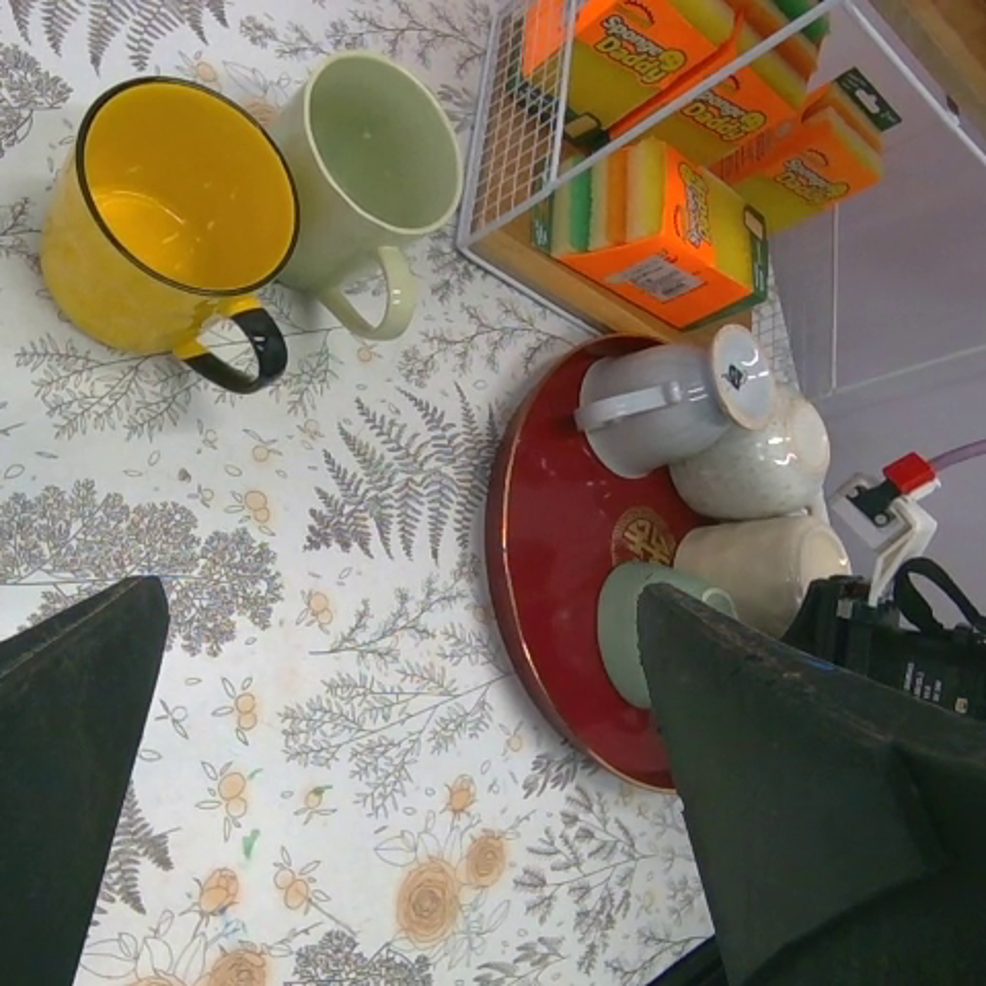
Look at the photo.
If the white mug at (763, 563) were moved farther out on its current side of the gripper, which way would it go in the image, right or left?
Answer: Right.
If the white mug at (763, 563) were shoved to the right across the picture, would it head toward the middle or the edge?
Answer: The edge.
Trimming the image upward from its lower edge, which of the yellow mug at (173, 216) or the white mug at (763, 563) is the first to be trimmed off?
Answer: The white mug.
